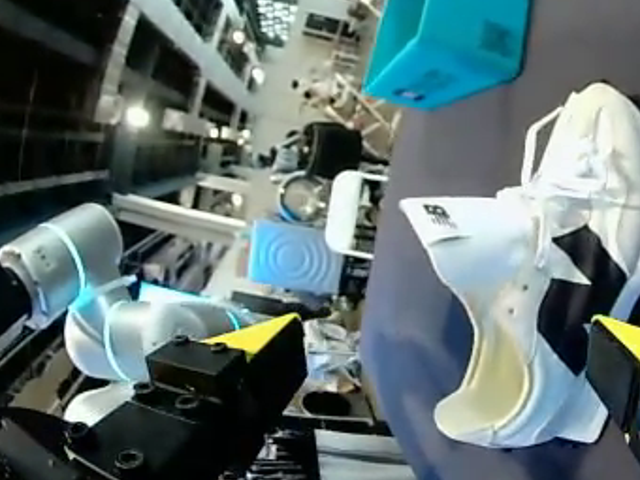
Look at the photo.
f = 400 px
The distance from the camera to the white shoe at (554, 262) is 0.21 m.
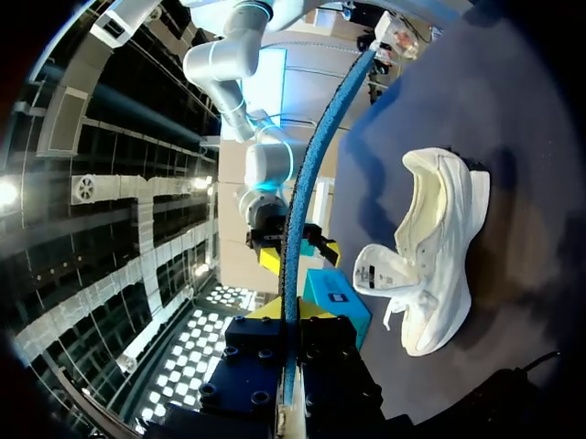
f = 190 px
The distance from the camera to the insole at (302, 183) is 0.08 m.
